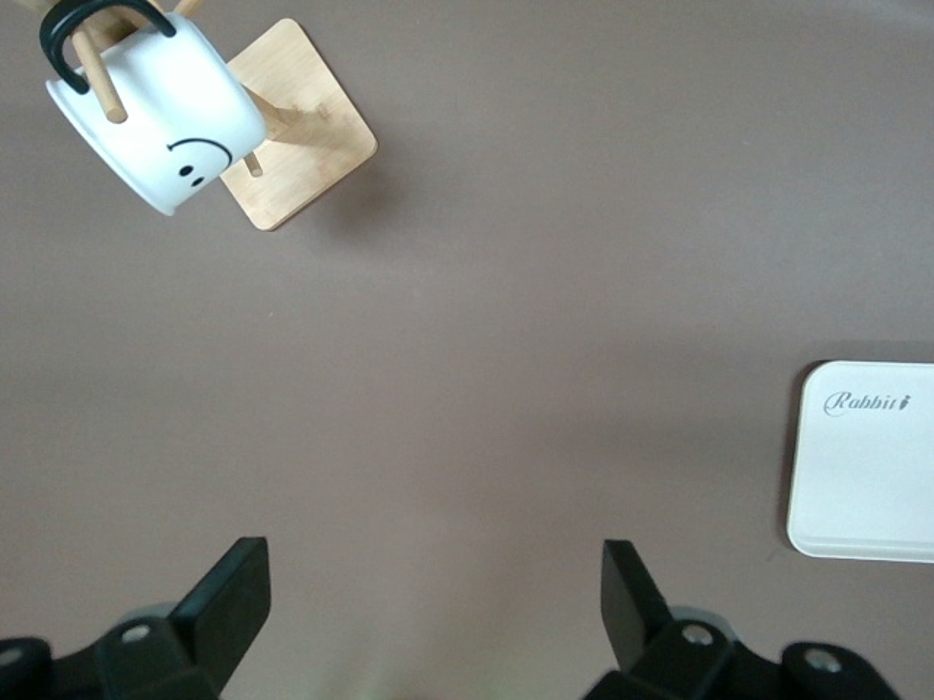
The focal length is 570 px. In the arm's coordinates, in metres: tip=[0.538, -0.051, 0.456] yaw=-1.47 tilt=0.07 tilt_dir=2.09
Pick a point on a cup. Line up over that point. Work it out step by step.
Cup: at (153, 123)
Spot straight below the gripper: (490, 363)
Offset right in the picture ≈ -0.179 m
Offset up in the picture ≈ 0.179 m
Picture right, in the arm's axes = (cos(yaw), sin(yaw)) = (cos(-1.47), sin(-1.47)) = (0.101, -0.995)
Picture up, in the arm's axes = (-sin(yaw), cos(yaw)) = (0.995, 0.101)
Move = offset right × picture right + offset up × picture up = -0.179 × (0.101, -0.995) + 0.179 × (0.995, 0.101) = (0.160, 0.196) m
Target = tip + move = (0.538, -0.051) + (0.160, 0.196) = (0.698, 0.145) m
Distance to move = √(0.160² + 0.196²) = 0.253 m
Lined up before the move (within 0.02 m)? 0.253 ≥ 0.02, so no
